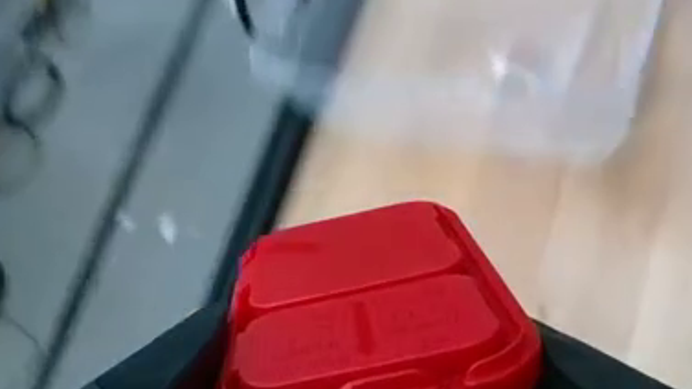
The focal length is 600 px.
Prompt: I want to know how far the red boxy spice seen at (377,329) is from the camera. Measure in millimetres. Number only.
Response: 85

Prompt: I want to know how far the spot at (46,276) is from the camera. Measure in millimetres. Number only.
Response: 1677

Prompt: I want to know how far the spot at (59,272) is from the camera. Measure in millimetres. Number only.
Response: 1658

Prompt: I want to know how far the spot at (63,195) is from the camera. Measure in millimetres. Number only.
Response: 1780

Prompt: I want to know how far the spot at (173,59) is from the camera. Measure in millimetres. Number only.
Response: 1787

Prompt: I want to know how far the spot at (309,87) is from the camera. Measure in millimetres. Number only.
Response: 381

